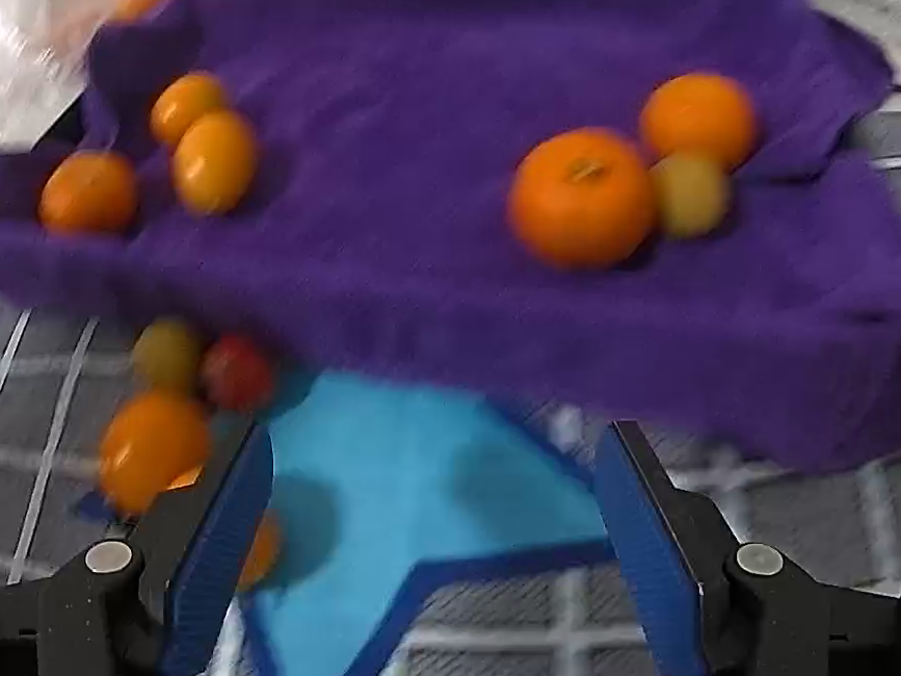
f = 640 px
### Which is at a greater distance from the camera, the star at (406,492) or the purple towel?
the star

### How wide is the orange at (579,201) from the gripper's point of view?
43 mm

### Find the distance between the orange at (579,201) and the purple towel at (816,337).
74 mm

